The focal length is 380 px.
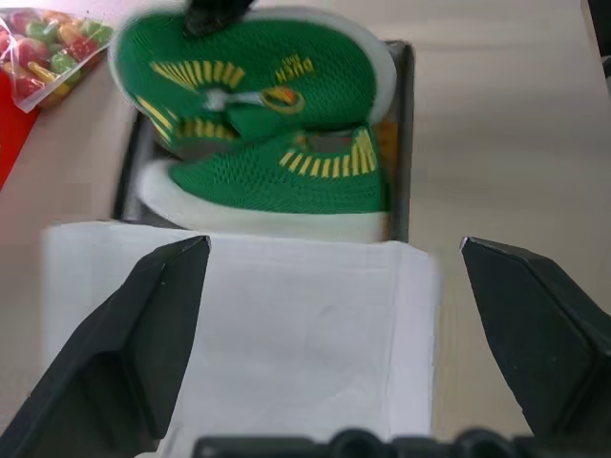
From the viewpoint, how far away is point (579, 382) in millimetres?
61

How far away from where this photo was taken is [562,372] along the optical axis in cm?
6.4

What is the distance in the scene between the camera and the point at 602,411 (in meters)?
0.059

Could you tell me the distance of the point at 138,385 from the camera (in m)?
0.063

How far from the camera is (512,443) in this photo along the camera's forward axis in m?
0.052

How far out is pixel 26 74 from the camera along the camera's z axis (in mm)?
345

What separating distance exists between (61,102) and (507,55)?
16.32 inches

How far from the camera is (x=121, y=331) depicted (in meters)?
0.061

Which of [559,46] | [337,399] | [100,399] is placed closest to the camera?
[100,399]

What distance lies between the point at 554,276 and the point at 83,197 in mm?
347

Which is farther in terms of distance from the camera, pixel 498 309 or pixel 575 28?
pixel 575 28

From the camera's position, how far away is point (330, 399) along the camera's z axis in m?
0.215

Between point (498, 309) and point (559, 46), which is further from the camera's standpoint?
point (559, 46)

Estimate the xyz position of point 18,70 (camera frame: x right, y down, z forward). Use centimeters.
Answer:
(-26.3, -14.8, 34.4)

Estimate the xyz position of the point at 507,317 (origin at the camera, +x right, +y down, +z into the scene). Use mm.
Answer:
(44, 19, 81)

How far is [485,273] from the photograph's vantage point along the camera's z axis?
91mm

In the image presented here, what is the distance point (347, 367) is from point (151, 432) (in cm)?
16.2

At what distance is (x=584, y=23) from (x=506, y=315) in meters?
0.315

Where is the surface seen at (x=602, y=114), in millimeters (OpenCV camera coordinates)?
(202, -79, 251)

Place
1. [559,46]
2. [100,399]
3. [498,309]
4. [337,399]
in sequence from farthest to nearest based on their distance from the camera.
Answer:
[559,46], [337,399], [498,309], [100,399]

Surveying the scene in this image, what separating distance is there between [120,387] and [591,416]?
78mm

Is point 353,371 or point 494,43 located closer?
point 353,371
